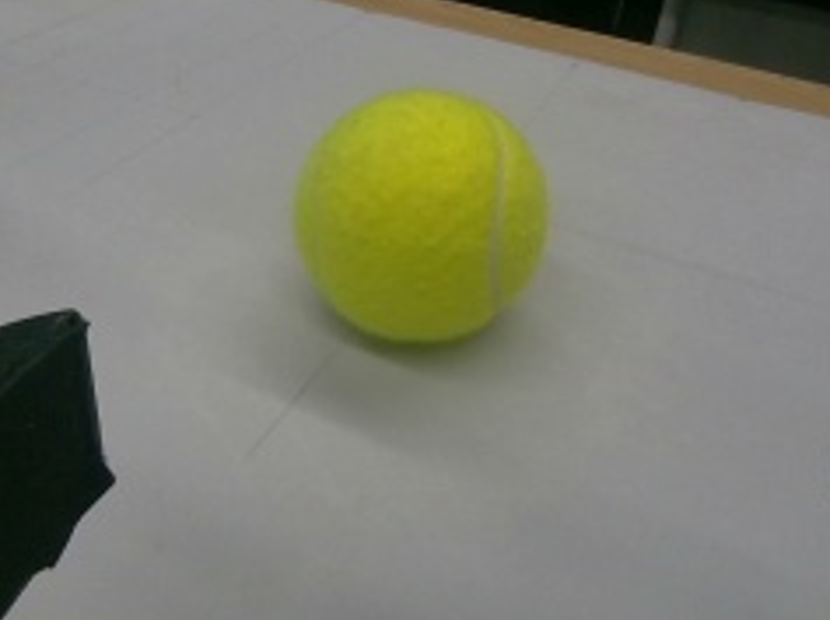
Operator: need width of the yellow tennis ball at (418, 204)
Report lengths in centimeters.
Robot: 6.4cm, roughly.
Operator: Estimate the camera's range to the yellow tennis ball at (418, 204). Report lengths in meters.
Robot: Estimated at 0.174m.
